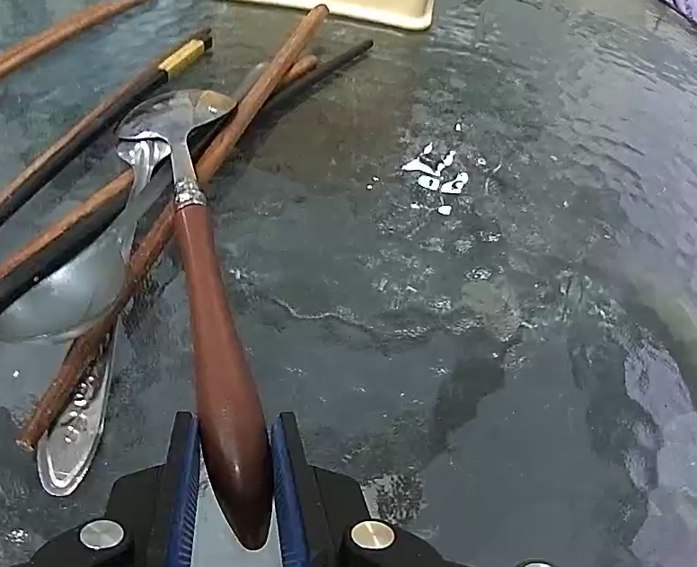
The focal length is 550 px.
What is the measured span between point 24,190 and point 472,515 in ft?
0.579

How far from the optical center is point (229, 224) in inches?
6.96

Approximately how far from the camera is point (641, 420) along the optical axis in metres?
0.152

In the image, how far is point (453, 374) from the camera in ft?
0.502

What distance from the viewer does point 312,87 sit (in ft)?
0.778

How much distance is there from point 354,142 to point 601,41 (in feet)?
0.826

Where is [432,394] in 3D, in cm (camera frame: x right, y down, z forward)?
(2.3, 3.0, 14.8)

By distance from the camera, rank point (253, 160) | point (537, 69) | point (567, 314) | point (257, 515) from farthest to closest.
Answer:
point (537, 69) > point (253, 160) > point (567, 314) > point (257, 515)

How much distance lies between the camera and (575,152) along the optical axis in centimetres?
23.6

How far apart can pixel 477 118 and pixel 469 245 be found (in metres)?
0.084

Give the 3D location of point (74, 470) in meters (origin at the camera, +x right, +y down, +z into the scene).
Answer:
(-0.065, 0.046, 0.117)

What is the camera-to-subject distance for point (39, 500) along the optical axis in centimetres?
11.0

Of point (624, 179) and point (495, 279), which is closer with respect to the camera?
point (495, 279)

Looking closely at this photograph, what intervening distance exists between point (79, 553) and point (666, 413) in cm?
16.7

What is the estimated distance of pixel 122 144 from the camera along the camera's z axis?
179mm

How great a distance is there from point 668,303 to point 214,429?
170mm

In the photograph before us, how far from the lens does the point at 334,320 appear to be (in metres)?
0.159

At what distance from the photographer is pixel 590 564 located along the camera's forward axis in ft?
0.401

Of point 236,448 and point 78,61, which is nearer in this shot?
point 236,448

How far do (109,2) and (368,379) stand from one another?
0.287 metres

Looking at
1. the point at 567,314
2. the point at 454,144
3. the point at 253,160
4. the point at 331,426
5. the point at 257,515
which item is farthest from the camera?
the point at 454,144

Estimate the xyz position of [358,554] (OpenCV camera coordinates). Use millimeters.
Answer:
(3, 39, 73)

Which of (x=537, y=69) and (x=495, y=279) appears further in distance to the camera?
(x=537, y=69)
